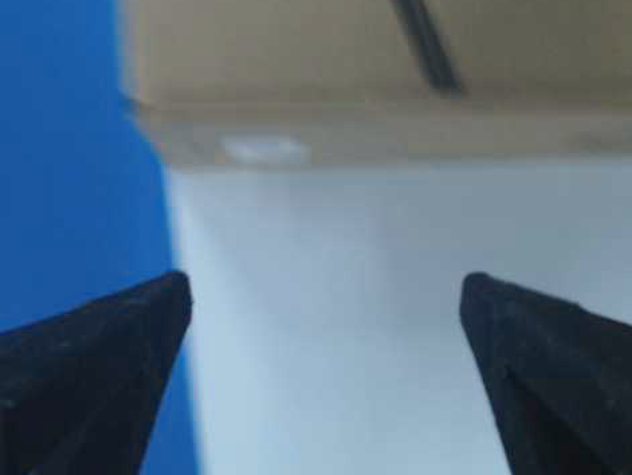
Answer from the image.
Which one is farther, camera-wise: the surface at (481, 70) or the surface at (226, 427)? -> The surface at (226, 427)
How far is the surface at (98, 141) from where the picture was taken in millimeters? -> 348 mm
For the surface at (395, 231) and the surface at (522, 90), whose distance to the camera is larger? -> The surface at (395, 231)
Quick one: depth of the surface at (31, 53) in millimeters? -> 349 mm
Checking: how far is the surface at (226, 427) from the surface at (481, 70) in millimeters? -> 165 mm
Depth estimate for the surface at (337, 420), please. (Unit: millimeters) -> 320 mm
